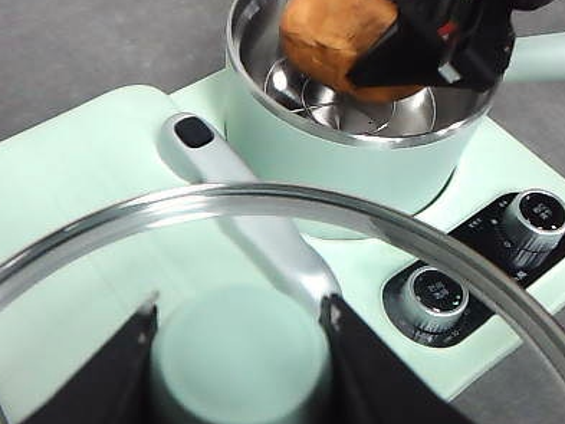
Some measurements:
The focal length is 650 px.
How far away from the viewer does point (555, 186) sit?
42.9 cm.

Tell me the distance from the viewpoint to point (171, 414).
10.0 cm.

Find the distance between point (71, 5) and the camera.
56.7 cm.

